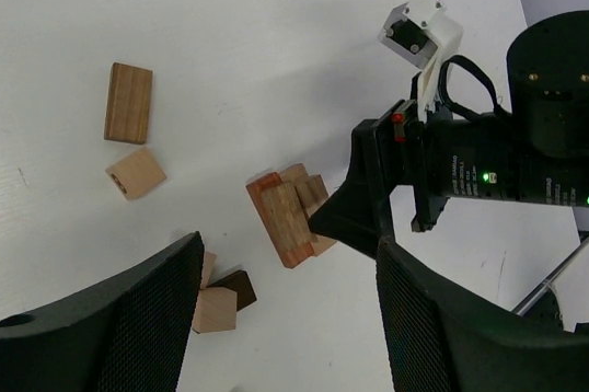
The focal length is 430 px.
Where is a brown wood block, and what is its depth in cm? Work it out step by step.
Pixel: (138, 173)
Opposite edges: (117, 187), (156, 161)
Size in pixels = √((156 − 117)² + (187 − 161)²) = 47 px
Actual size ≈ 3.5 cm
Distance = focal length × actual size ÷ size in pixels = 430 × 3.5 ÷ 47 = 32.0 cm
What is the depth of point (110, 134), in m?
0.325
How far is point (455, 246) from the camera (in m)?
0.558
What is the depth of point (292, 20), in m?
0.437
